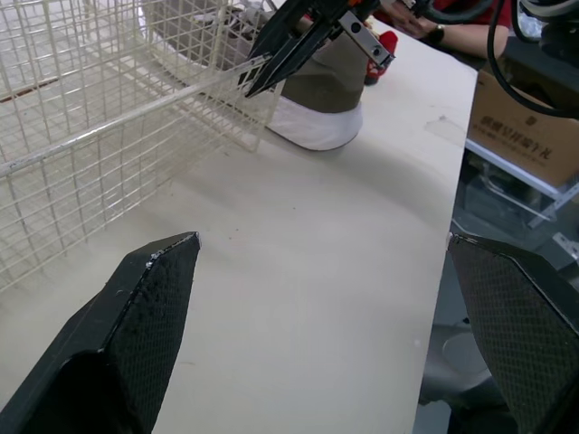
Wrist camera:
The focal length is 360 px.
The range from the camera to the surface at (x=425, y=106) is 49.4 centimeters.
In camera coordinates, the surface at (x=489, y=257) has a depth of 8.1 centimeters.
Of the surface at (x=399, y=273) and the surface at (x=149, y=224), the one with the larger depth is the surface at (x=399, y=273).
